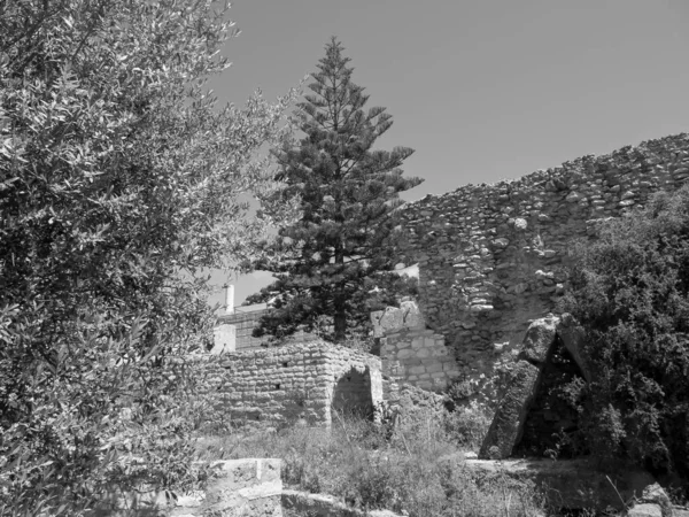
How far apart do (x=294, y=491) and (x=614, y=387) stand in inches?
149

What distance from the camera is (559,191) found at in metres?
9.88

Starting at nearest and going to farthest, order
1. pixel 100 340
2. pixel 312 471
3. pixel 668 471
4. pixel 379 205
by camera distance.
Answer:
pixel 100 340, pixel 668 471, pixel 312 471, pixel 379 205

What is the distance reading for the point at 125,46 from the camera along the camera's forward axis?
11.1ft

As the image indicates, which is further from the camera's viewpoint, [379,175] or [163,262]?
[379,175]

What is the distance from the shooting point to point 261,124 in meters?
4.94

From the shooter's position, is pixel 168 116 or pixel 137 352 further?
pixel 168 116

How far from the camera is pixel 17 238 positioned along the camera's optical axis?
2.87 metres

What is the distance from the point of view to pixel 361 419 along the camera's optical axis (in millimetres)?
9719

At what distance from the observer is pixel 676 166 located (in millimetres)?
9016

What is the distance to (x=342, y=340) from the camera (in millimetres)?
16797

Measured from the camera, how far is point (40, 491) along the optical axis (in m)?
2.52

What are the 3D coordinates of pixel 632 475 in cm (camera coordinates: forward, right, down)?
(491, 264, 199)

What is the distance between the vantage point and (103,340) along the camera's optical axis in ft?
9.22

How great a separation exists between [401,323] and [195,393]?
814 cm

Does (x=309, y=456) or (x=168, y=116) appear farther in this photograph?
(x=309, y=456)

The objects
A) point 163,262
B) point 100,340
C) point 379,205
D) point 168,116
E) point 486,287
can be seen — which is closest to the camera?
point 100,340

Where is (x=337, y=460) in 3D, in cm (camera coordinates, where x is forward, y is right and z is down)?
(702, -10, 265)

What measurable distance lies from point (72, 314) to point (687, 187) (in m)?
6.37

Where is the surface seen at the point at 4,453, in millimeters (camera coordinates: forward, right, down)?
(2549, -1626, 930)

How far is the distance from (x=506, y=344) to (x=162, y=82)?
771cm

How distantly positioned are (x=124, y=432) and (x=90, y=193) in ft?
4.31

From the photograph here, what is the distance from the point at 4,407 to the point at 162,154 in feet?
5.82
